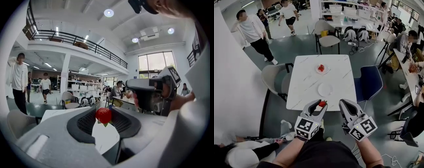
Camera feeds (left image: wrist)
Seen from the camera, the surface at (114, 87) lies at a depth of 1798 mm.
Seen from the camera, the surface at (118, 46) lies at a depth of 4030 mm.
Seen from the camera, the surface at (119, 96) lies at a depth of 1786 mm.
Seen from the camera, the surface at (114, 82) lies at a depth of 6359 mm.
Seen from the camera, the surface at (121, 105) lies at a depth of 1816 mm.
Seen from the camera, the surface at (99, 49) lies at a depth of 3071 mm.
